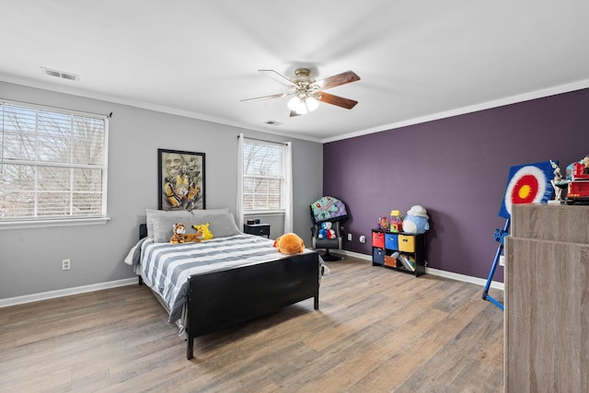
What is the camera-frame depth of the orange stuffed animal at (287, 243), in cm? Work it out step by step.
Edge pixels: (273, 245), (304, 245)
Real size across the view ≈ 33.2 cm
Apparent size = 304 − 273 = 31 px
Focal length ≈ 270 px
Depth = focal length × real size ÷ apparent size = 270 × 33.2 ÷ 31 = 289.2 cm
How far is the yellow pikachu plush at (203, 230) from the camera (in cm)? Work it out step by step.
Edge pixels: (200, 224), (205, 240)
Real size across the view ≈ 22.8 cm
Apparent size = √((205 − 200)² + (240 − 224)²) = 17 px
Depth = focal length × real size ÷ apparent size = 270 × 22.8 ÷ 17 = 362.1 cm
